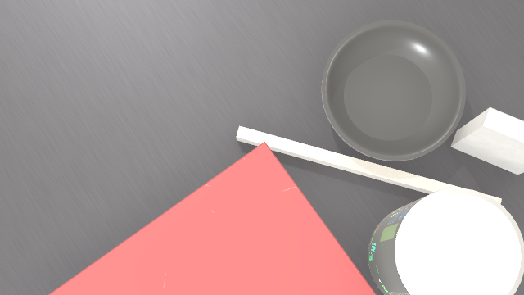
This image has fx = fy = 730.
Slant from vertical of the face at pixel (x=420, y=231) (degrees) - 90°
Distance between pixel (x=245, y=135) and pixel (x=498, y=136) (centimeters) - 17.1 centimetres
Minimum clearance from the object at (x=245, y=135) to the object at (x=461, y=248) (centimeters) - 0.9 centimetres
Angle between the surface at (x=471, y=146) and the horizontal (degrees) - 90°
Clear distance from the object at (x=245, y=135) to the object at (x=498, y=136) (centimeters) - 2.4 centimetres
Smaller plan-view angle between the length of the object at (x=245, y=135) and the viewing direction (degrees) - 76°
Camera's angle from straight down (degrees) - 10°
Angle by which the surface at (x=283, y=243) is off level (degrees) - 0°
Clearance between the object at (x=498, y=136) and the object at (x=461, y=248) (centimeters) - 4.6 centimetres
